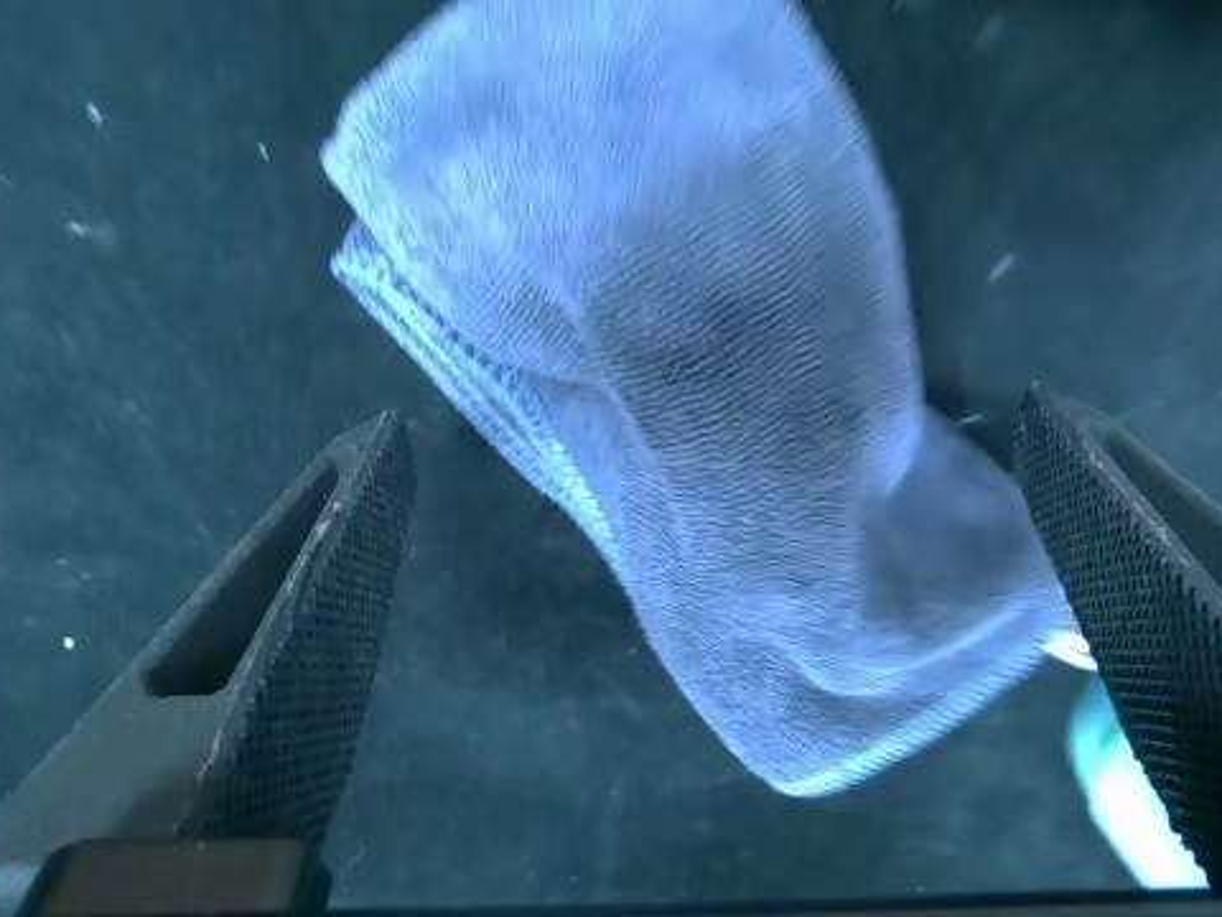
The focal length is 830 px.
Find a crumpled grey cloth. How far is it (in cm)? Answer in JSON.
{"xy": [688, 383], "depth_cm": 11.8}
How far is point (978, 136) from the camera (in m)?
0.15
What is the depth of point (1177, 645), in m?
0.08
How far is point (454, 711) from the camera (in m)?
0.20
